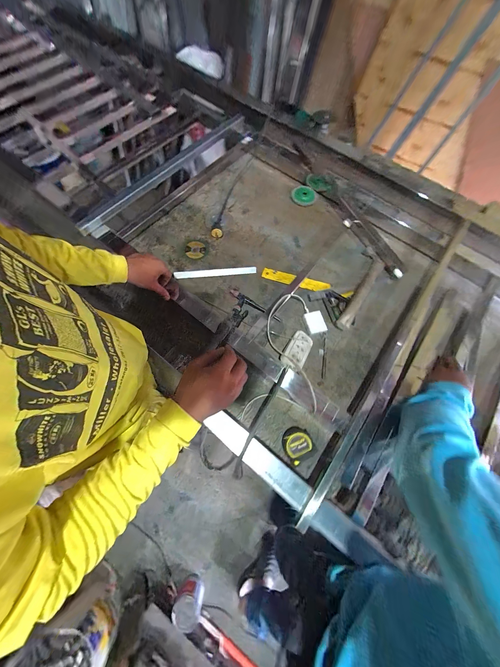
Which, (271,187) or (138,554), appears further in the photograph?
(138,554)

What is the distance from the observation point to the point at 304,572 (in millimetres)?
893

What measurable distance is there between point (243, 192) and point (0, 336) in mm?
902

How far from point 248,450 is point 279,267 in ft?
1.802

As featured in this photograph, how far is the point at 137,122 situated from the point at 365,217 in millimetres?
1447

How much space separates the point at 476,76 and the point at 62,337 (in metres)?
1.947

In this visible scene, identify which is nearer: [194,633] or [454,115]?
[194,633]

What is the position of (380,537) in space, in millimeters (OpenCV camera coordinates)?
(291, 454, 481)

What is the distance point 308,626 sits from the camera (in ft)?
2.519

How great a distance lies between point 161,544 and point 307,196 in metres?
1.640

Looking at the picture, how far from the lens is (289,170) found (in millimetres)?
840

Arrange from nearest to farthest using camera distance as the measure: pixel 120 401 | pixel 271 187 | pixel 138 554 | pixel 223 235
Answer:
pixel 120 401 < pixel 223 235 < pixel 271 187 < pixel 138 554

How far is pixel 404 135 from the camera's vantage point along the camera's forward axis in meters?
1.403

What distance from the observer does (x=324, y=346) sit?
0.613 meters

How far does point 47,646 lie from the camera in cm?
73.7

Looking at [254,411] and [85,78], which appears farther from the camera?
[85,78]

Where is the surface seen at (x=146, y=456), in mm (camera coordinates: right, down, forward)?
(-139, 165, 290)

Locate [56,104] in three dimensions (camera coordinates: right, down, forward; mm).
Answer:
(-1222, -1451, 1370)

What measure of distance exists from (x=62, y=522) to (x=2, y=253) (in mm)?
292

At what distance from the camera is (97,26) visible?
1.198m

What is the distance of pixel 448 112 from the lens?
122.2 centimetres

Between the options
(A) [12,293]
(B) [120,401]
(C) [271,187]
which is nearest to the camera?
(A) [12,293]

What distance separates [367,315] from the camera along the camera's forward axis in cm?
66.5
